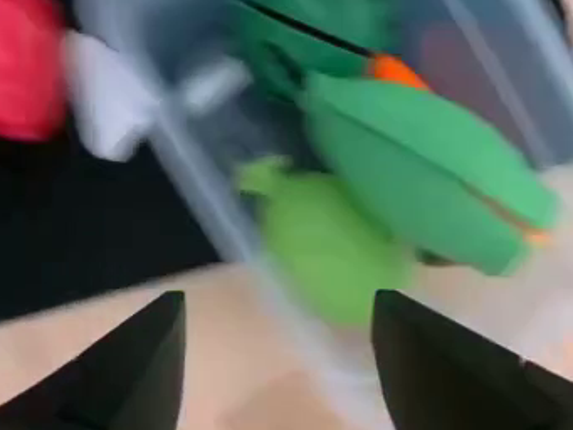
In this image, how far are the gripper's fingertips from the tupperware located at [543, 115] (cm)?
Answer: 14.1 cm
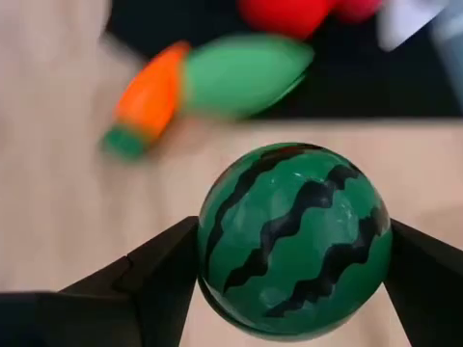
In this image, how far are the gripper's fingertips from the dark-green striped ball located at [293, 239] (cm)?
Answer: 3.1 cm
